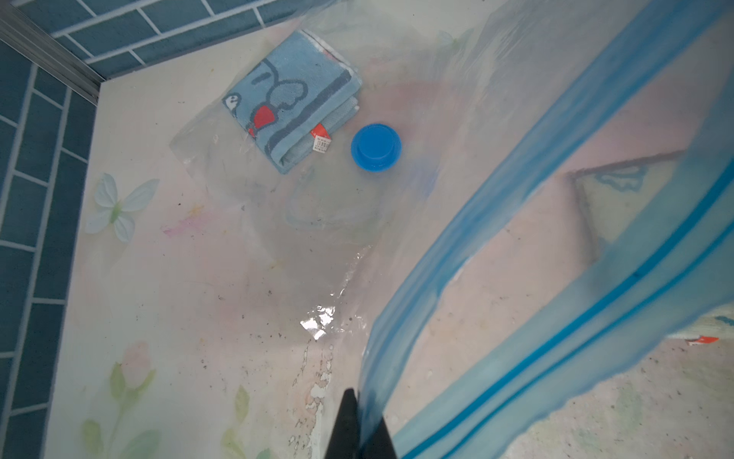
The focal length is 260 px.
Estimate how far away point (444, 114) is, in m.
0.283
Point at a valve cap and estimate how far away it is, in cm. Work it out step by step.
Position in the image: (376, 147)
Edge pixels: (351, 147), (401, 147)
Size in pixels = 401 - 351 = 50 px
Physical size ≈ 5.5 cm
Distance from the camera = focal length × physical size / size in pixels = 260 × 5.5 / 50 = 28.6 cm
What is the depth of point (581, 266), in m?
0.226
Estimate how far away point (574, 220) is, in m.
0.236
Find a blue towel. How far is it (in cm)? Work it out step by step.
Position in the image: (293, 103)
Edge pixels: (250, 136), (343, 57)
Size in pixels = √((343 - 250)² + (136 - 57)²) = 122 px
Physical size ≈ 15.0 cm
Distance from the camera = focal length × physical size / size in pixels = 260 × 15.0 / 122 = 32.0 cm
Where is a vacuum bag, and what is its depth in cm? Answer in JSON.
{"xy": [468, 131], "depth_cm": 27.4}
